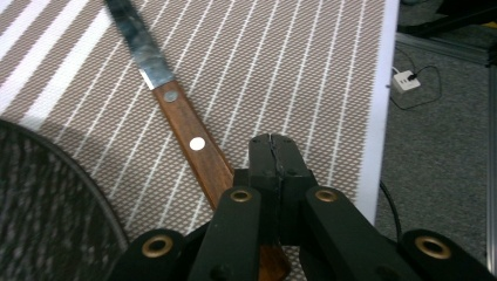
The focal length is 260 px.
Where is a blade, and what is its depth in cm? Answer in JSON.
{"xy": [156, 73], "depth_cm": 13.2}
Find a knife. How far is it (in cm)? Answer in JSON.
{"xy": [211, 168], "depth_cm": 9.3}
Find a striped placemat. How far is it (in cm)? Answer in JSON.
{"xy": [280, 62], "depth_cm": 13.9}
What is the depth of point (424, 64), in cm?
94.4
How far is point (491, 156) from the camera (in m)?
0.809
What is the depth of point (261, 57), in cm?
14.0
